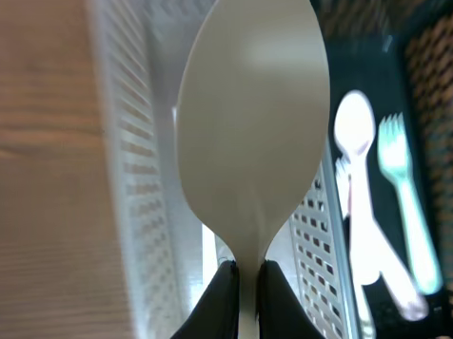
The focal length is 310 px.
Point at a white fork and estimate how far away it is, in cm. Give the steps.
Location: (393, 150)
Opposite edges: (385, 119), (428, 294)
Span in pixels = √((428 - 385)² + (294 - 119)²) = 180 px
True span ≈ 16.0 cm
Distance = focal length × true span / span in pixels = 310 × 16.0 / 180 = 27.6 cm
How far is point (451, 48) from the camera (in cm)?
22.3
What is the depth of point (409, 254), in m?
0.27
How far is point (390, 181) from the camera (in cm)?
27.3
